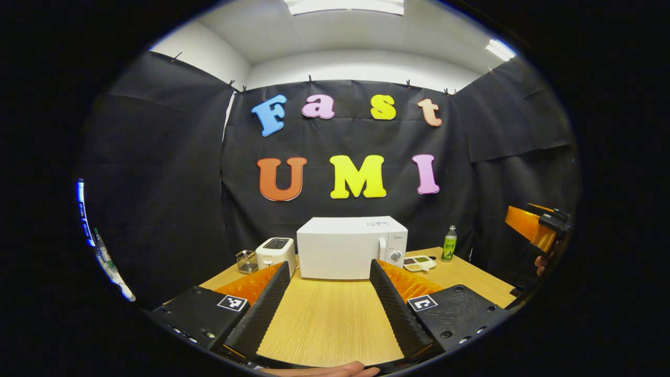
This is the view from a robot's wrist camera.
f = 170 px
The real-world distance between the white toaster at (276, 252) and the green bottle at (448, 244) is approximately seventy-four centimetres.
The real-world distance between the divided white food tray at (417, 262) and the white microwave oven at (349, 247) is approximately thirty-nine centimetres.
The real-world distance between pixel (260, 286) and pixel (409, 262) is approximately seventy-seven centimetres.
The real-world distance between pixel (433, 200) and pixel (332, 266) is approximately seventy-nine centimetres.
The real-world distance between pixel (294, 79) and pixel (437, 281) is approximately one hundred sixty-four centimetres.
